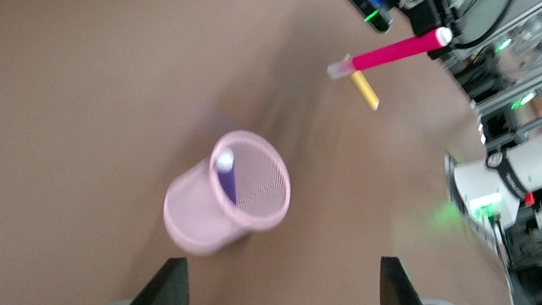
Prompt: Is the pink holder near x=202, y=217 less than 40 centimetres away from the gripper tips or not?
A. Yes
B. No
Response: A. Yes

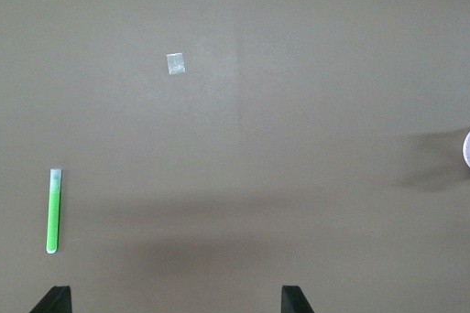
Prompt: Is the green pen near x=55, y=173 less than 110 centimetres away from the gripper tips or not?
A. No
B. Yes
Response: B. Yes

